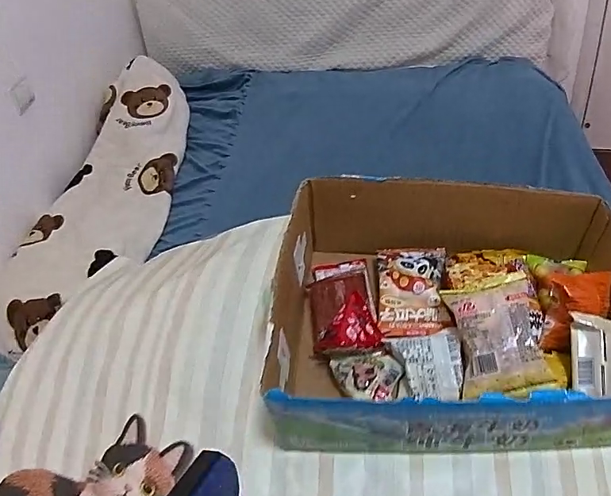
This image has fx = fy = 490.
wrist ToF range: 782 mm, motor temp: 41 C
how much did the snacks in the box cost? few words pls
can't tell from a photo

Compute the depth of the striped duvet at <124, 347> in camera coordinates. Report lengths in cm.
50.0 centimeters

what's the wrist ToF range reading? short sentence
The wrist ToF range reads 782 mm.

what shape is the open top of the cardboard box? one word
rectangular

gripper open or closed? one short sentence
I can't tell, since no gripper fingers are visible in this photo.

